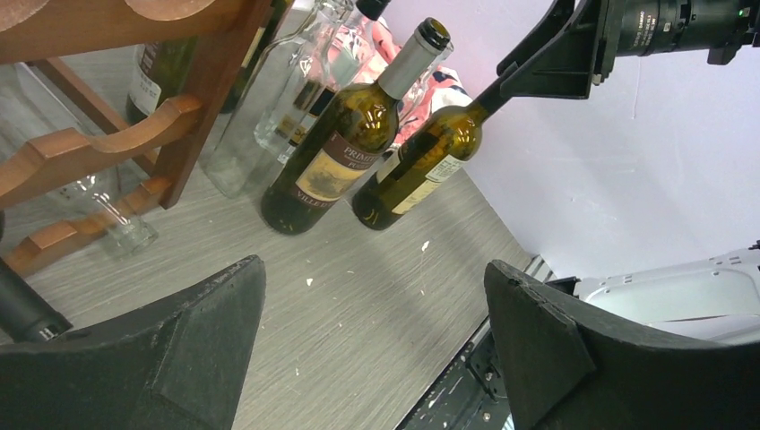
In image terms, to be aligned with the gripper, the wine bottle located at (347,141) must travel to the right.
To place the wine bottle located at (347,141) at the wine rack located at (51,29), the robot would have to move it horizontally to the left in the image.
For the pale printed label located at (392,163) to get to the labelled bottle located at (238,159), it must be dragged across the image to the left.
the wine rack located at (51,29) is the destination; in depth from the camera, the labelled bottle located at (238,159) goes closer
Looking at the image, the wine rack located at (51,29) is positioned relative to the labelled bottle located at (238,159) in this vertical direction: up.
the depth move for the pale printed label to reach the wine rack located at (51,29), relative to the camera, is closer
